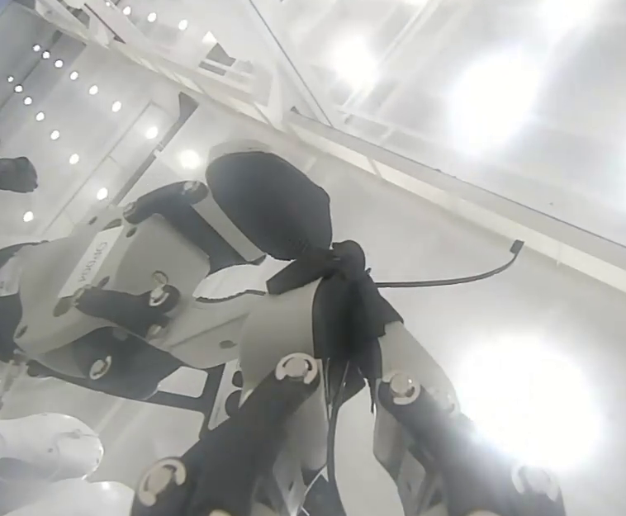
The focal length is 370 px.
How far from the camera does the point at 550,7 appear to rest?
4.413 m

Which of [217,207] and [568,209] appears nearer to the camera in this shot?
[217,207]

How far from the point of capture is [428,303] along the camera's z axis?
16.067ft

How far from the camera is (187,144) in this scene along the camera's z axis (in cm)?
728.8

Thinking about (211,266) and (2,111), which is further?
(2,111)

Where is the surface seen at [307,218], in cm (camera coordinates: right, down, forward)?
(-0.1, -1.6, 15.9)

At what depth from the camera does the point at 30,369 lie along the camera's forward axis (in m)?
0.183

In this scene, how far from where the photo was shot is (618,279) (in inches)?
146.78

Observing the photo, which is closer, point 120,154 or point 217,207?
point 217,207

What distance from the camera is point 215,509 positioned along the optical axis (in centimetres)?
6.4

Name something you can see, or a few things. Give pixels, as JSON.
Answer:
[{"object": "zip tie", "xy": [443, 281]}]

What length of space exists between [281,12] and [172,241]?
7.078 metres

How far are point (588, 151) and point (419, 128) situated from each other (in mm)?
2106

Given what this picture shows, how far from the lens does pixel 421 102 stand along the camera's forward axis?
17.144 ft

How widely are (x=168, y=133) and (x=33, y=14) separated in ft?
8.689

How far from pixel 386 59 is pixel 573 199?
3.413 m

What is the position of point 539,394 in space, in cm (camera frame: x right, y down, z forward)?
(276.0, 165.9, 400.8)

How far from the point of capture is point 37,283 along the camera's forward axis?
16.7 cm
